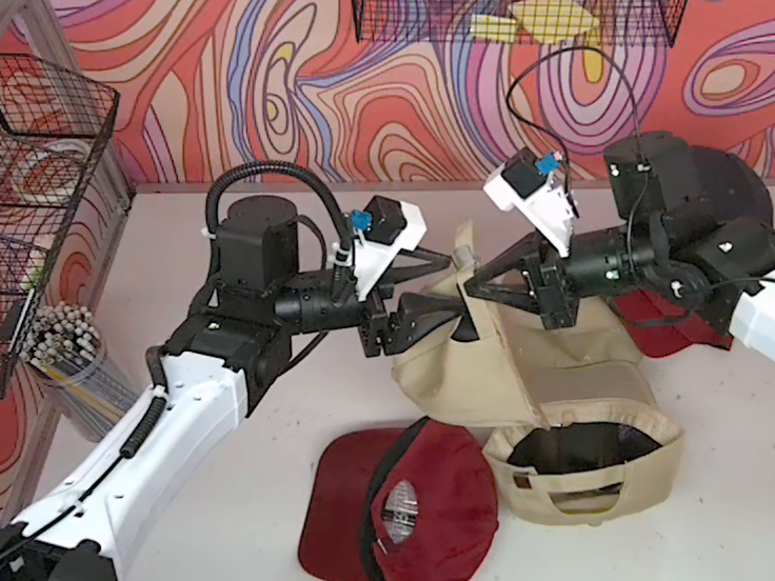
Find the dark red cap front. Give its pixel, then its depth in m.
(411, 512), 0.890 m
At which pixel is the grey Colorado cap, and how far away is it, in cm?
(695, 184), 60.7 cm
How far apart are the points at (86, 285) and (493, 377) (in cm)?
73.9
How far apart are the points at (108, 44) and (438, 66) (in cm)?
45.7
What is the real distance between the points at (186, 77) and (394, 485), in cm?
65.9
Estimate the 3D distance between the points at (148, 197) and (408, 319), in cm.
75.0
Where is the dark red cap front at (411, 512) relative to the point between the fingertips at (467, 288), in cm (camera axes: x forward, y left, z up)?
17.1, 6.2, -26.4
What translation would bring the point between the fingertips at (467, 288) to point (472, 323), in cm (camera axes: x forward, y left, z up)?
0.7, -0.5, -3.3
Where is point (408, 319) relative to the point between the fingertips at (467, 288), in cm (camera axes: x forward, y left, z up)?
-4.5, 5.2, -2.5
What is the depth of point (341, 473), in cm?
90.5
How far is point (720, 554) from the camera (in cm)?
87.1
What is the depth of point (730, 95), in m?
1.142
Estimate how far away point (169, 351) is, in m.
0.590
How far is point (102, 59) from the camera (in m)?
1.084
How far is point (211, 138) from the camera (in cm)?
120.0
